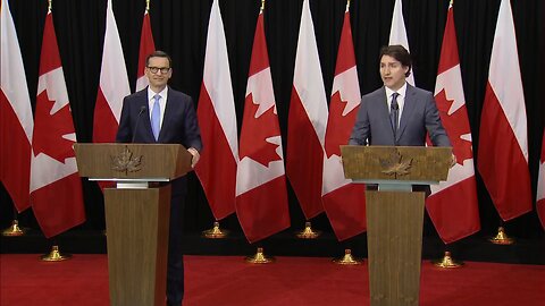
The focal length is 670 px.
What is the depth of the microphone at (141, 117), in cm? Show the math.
Edge pixels: (142, 106), (136, 143)
Physical size parallel to the image plane ≈ 19.6 cm
Size in pixels = sqrt((142 - 136)^2 + (143 - 106)^2) = 37 px
Distance from the camera = focal length * physical size / size in pixels = 670 * 19.6 / 37 = 354.9 cm
